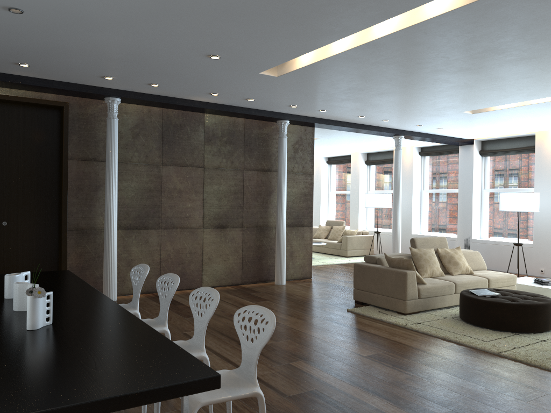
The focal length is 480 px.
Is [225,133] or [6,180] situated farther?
[225,133]

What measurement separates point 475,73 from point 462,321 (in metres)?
2.99

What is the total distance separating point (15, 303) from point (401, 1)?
3451mm

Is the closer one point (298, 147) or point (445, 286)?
point (445, 286)

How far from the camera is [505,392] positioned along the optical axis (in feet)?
12.2

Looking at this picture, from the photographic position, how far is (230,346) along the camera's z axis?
4774 millimetres

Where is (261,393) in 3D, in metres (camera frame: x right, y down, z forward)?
(-0.08, 1.01, 2.57)

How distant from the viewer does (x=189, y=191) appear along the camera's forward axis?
7.75 m

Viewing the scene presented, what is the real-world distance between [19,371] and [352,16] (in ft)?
11.3

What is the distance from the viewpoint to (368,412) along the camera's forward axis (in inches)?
131

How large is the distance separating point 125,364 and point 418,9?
360 cm

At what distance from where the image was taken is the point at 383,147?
42.2 ft

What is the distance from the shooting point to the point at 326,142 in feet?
39.9

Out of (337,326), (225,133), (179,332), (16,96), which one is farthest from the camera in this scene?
(225,133)

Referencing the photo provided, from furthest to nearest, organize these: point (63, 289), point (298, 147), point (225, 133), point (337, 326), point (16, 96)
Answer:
point (298, 147), point (225, 133), point (16, 96), point (337, 326), point (63, 289)

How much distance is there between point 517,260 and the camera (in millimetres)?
10276

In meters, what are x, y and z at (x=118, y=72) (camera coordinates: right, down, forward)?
(-1.91, -1.63, 5.81)

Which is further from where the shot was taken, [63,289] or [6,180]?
[6,180]

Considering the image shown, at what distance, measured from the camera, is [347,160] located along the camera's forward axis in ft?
49.7

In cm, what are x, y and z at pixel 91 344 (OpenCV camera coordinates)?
(-91, 68, 236)

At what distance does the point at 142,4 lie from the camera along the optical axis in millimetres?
3759

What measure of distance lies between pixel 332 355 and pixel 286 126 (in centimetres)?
481

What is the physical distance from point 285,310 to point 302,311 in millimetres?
221
